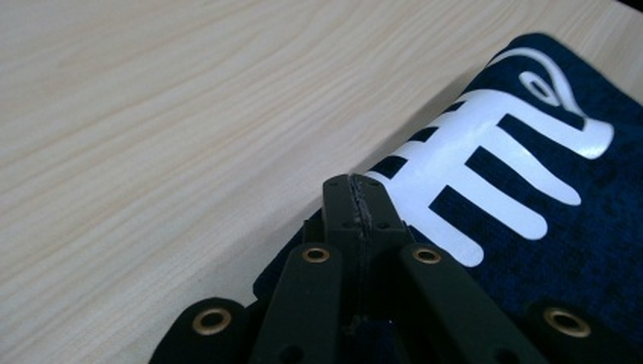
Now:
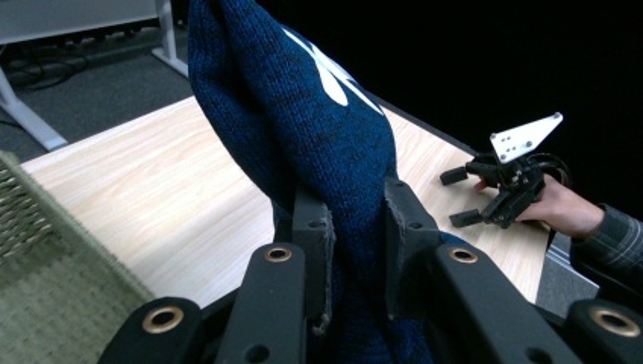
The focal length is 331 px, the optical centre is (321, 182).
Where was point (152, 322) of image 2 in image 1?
on the gripper
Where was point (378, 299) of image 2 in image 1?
moved
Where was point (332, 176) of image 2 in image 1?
moved
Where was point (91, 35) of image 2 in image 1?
out of view
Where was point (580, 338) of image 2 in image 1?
on the gripper
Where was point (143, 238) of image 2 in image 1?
out of view
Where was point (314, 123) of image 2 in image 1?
moved
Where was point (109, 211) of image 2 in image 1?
out of view
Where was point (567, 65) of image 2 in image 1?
out of view
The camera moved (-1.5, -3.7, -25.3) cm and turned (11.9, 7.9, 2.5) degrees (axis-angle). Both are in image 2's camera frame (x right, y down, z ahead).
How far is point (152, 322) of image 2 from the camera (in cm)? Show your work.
Same point in image 1: it moves with the camera, so can't triangulate
Depth by eye ≈ 5.6 cm
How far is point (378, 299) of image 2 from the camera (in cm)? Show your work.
Same point in image 1: it moved, so can't triangulate
Depth by eye ≈ 9.5 cm
